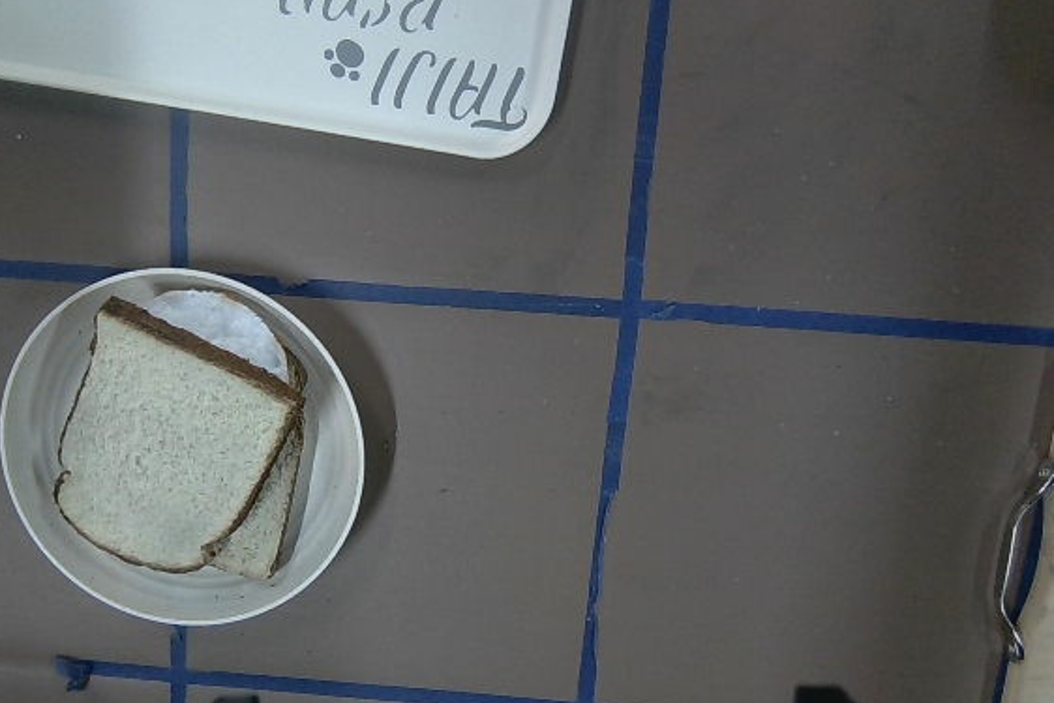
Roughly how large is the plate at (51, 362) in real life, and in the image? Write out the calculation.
True span ~ 19.8 cm
Edge pixels: (0, 446), (362, 446)
Span in the image = 362 - 0 = 362 px
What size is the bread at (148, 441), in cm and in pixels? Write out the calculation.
True span ~ 10.5 cm
Edge pixels: (75, 404), (257, 496)
Span in the image = sqrt((257 - 75)**2 + (496 - 404)**2) = 204 px
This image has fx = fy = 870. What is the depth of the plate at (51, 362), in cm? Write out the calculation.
Depth = focal length * true span / span in the image = 870 * 19.8 / 362 = 47.6 cm
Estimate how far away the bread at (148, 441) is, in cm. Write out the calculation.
Depth = focal length * true span / span in the image = 870 * 10.5 / 204 = 44.8 cm
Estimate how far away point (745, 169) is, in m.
0.448
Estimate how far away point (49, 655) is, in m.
0.530
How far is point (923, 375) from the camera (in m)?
0.465
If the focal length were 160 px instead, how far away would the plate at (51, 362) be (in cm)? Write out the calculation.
Depth = focal length * true span / span in the image = 160 * 19.8 / 362 = 8.8 cm
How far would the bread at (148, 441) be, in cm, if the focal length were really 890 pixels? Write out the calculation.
Depth = focal length * true span / span in the image = 890 * 10.5 / 204 = 45.8 cm
